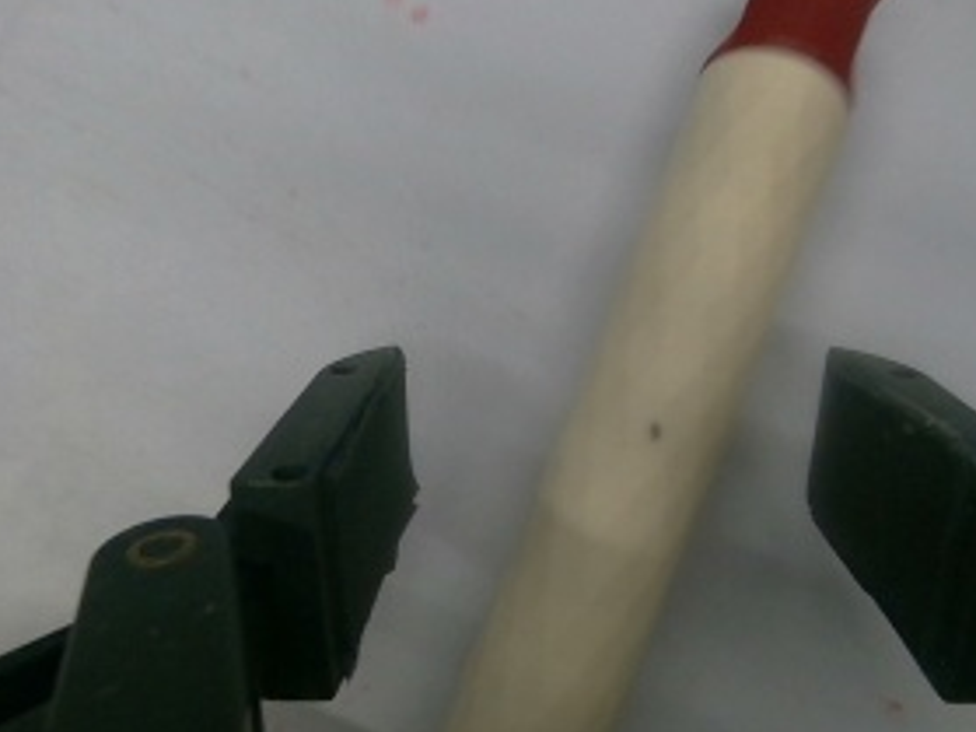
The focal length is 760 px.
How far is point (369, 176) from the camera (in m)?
0.129
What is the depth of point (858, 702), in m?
0.111
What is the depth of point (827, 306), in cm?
12.5
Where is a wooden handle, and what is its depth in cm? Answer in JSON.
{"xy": [554, 660], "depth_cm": 9.8}
